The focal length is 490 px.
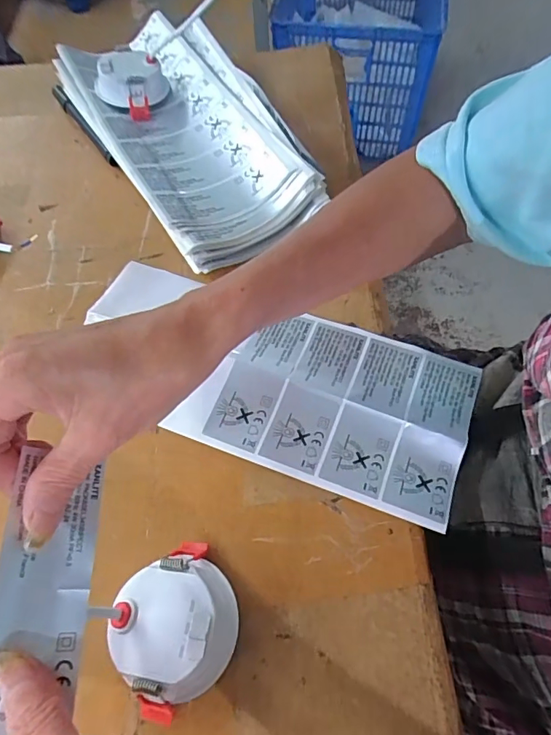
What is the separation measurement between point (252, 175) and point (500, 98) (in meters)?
0.210

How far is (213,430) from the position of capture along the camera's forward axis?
13.18 inches

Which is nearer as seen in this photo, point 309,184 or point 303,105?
point 309,184

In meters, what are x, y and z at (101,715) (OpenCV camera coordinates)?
(-0.094, 0.189, 0.260)

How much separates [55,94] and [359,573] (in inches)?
21.77

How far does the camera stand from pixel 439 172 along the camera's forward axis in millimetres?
300

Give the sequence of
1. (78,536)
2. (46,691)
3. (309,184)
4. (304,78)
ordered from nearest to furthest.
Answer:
1. (46,691)
2. (78,536)
3. (309,184)
4. (304,78)

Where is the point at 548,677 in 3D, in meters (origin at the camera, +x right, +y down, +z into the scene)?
(0.172, 0.196, 0.306)

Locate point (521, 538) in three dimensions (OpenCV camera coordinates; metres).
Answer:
(0.169, 0.117, 0.333)

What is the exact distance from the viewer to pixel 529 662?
1.026ft

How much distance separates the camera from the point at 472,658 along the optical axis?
380 millimetres

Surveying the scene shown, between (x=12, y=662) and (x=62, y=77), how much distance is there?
53.9cm

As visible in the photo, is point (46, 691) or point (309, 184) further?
point (309, 184)

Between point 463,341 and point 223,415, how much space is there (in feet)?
3.729

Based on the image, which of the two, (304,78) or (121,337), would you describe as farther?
(304,78)

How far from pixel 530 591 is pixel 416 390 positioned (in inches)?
5.91

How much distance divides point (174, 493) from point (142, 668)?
0.336 ft

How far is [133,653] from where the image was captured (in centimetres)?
24.9

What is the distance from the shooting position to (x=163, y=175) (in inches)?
17.06

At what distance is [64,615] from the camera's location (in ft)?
0.691

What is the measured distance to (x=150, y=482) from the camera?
32.1cm

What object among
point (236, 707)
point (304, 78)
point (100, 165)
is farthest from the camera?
point (304, 78)

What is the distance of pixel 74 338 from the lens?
20.4 cm
